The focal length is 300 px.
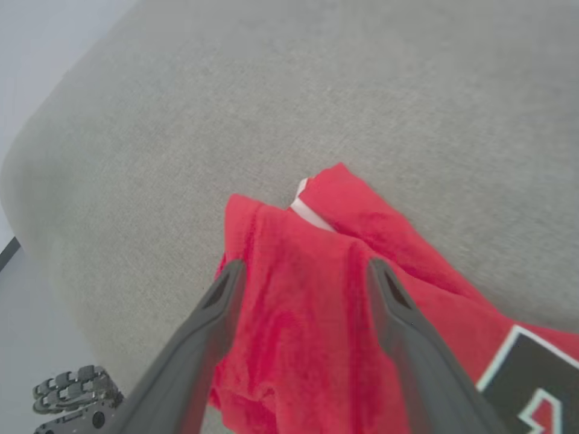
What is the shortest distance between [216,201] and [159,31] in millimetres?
272

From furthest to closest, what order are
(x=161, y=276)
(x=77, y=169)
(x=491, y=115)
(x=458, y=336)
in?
(x=77, y=169)
(x=161, y=276)
(x=491, y=115)
(x=458, y=336)

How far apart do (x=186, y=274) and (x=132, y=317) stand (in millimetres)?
65

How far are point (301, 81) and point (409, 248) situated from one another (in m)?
0.171

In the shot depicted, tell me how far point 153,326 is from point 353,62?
0.271 m

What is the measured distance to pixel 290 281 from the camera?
0.504 ft

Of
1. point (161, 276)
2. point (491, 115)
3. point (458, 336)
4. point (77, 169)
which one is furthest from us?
point (77, 169)

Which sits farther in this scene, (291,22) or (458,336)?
(291,22)

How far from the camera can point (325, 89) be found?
0.245 metres

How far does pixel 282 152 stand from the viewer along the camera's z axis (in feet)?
0.773

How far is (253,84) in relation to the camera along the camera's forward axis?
27.4 centimetres

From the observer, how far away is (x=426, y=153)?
0.200m

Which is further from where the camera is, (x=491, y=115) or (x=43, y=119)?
(x=43, y=119)

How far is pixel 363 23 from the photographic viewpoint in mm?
265

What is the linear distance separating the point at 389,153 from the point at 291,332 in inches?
5.38

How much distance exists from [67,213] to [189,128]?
0.165 m

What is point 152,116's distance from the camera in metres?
0.303

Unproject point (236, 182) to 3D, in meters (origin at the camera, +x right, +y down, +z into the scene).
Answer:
(-0.042, -0.027, 0.240)

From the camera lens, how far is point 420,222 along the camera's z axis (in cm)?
18.6

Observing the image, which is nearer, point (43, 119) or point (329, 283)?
point (329, 283)

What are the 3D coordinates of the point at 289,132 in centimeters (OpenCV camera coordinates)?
(0.0, -6.8, 24.0)

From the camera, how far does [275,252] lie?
15.7cm

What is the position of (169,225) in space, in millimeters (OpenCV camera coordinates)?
(-100, 7, 253)
